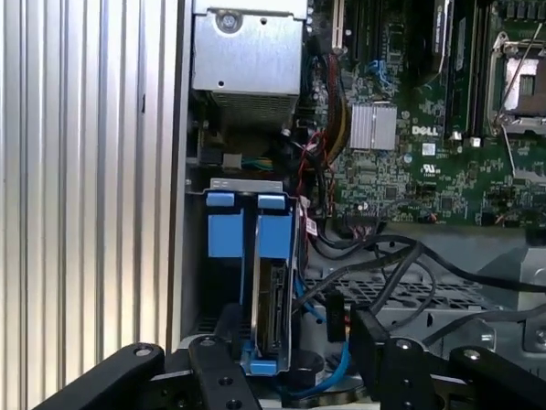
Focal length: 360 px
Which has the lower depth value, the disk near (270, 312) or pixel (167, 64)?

the disk near (270, 312)

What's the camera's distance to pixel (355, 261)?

0.366 m

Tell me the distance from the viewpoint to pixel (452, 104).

0.348 m

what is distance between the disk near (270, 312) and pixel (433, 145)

0.241 m

